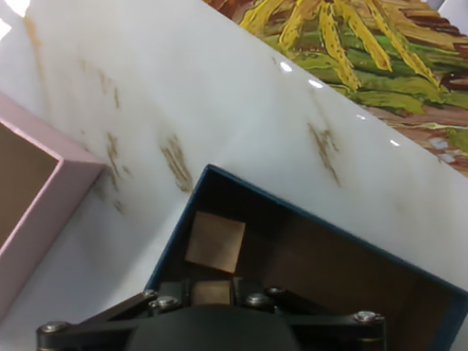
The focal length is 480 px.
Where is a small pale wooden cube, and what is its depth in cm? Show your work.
Position in the image: (218, 232)
Endpoints: (191, 236), (240, 248)
Size in the image = sqrt((240 - 191)^2 + (248 - 236)^2) = 50 px
True size: about 3.0 cm
Distance from the camera = focal length * true size / size in the image = 480 * 3.0 / 50 = 28.8 cm
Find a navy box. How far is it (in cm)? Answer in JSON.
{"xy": [302, 256], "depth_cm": 30.6}
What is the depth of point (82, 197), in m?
0.312
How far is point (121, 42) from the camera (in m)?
0.320
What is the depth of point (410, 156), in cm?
30.7
